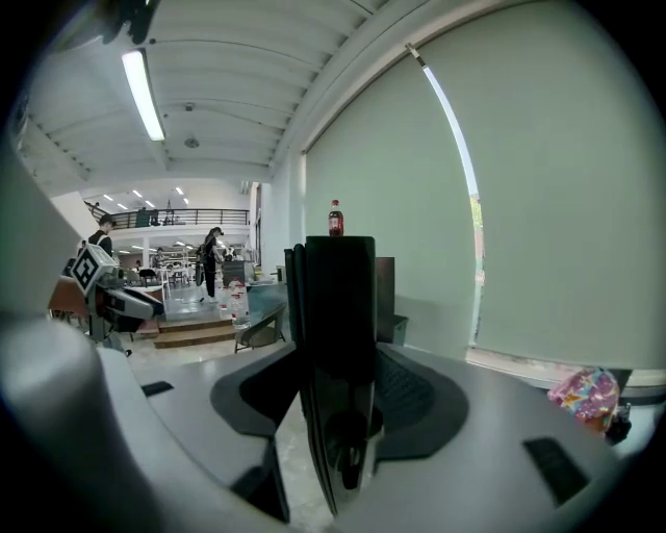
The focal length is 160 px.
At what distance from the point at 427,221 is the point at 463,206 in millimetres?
200

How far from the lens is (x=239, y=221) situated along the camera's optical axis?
6.47 m

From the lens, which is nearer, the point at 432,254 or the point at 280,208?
the point at 432,254

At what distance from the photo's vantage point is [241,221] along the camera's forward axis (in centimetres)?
651.6

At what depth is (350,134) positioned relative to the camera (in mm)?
1142

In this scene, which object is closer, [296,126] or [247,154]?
[296,126]

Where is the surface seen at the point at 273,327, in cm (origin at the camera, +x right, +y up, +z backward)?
(-53.9, -50.1, -122.0)

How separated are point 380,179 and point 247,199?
25.130 feet

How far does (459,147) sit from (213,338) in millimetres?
3052

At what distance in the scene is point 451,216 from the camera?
25.28 inches

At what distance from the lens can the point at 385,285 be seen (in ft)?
2.14

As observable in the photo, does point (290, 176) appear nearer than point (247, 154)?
Yes

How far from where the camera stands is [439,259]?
716mm

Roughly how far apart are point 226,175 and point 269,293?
232.6cm

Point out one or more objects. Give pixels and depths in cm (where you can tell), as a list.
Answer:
- edge-on black fridge door [338, 302]: 9.4 cm
- chair [265, 325]: 114.4 cm
- cola bottle [335, 219]: 62.0 cm
- pink bag [586, 396]

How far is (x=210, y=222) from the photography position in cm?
581.9

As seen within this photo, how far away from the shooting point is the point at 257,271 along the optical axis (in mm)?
3813

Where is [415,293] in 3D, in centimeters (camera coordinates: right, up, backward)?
(45.1, -14.6, -84.5)
